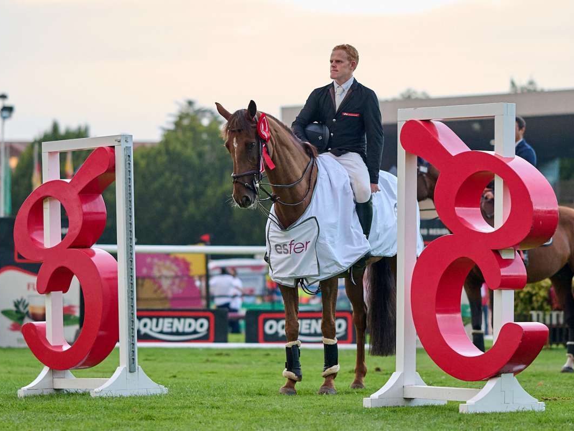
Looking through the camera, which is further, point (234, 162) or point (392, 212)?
point (392, 212)

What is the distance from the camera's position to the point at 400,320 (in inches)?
263

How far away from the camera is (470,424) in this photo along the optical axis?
5.53m

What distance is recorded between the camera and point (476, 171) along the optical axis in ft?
20.2

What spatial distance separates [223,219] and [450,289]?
50461mm

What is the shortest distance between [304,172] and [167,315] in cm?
939

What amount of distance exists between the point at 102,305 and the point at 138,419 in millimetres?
1652

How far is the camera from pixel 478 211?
6.42 m

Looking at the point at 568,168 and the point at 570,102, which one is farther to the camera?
the point at 568,168

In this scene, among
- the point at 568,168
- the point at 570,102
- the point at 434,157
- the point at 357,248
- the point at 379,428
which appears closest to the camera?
the point at 379,428

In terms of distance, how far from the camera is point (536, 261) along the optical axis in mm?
11055

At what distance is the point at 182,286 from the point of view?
18162mm

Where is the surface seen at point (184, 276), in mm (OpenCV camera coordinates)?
(-2033, 1213, 18130)

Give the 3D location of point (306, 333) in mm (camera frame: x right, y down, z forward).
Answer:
(357, 2104, 16437)

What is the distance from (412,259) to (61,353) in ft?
9.82

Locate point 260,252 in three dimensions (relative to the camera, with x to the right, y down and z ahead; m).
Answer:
(-0.47, 0.66, 16.41)

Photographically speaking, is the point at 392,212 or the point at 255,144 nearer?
the point at 255,144

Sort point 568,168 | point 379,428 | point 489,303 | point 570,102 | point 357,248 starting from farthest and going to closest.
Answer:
point 568,168
point 570,102
point 489,303
point 357,248
point 379,428

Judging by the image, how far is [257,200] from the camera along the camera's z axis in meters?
7.08

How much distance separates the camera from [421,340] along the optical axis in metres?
6.45

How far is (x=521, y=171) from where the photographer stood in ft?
19.6

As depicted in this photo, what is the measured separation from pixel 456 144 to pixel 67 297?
11184mm

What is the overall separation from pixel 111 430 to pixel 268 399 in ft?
6.36
